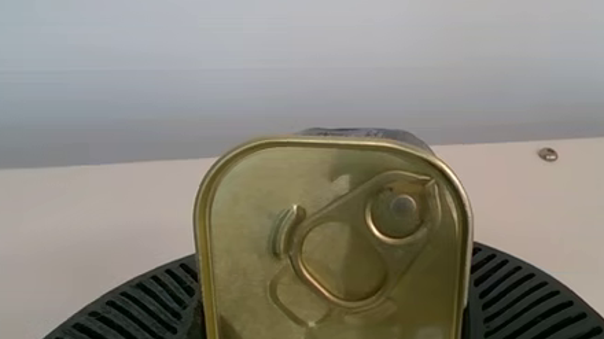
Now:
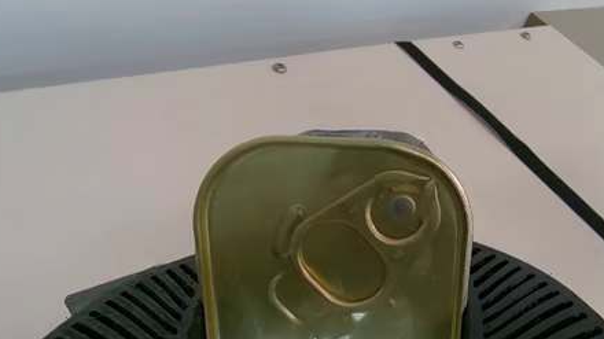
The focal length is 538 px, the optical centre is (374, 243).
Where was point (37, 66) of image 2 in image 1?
[259, 129]
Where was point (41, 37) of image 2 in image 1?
[269, 96]
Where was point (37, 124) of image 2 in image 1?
hidden
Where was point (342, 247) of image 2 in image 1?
moved
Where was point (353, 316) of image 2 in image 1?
moved
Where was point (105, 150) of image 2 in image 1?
hidden
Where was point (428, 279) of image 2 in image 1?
moved
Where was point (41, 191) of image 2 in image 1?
hidden
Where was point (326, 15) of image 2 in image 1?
out of view
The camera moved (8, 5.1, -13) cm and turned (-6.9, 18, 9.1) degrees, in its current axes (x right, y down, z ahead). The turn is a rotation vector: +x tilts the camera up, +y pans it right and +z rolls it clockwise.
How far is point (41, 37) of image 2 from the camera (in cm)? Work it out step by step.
In image 1: (269, 96)
Lens distortion: small
Without the rotation = (269, 96) rotated by (6.9, -18, -9.1) degrees = (33, 35)
Shift in x = 33 − 41 = -8 px, too small to triangulate
Depth by eye ≈ 44.0 cm
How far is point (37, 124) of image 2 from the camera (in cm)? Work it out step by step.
In image 1: hidden, so can't triangulate
Depth by eye ≈ 39.6 cm
